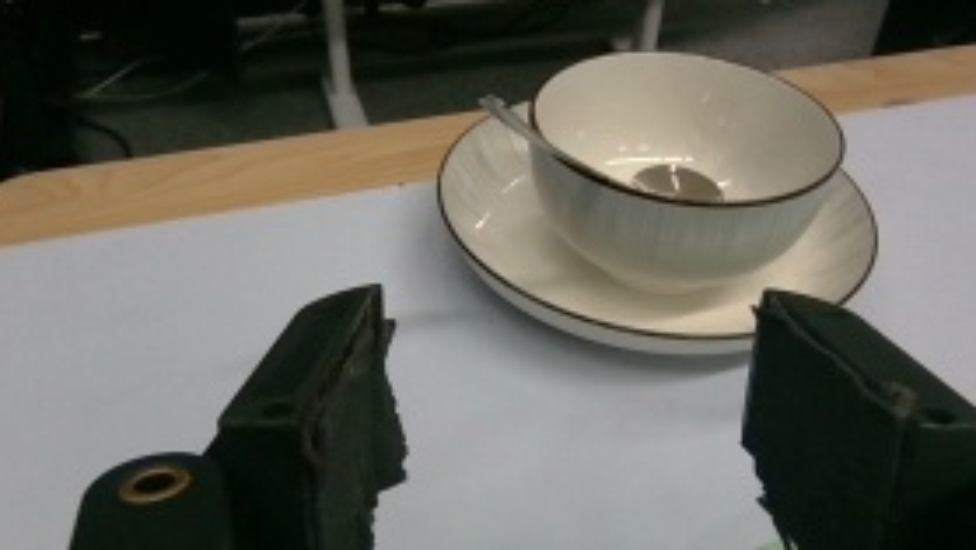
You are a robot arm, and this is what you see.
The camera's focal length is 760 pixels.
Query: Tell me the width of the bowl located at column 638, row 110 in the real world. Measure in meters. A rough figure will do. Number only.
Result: 0.11
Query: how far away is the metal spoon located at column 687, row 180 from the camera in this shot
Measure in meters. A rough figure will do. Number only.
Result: 0.33
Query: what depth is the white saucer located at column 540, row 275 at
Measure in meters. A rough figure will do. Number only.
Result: 0.31
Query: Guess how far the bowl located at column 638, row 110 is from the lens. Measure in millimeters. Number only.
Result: 323
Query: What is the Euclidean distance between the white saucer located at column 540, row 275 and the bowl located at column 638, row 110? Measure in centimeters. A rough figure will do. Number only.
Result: 8
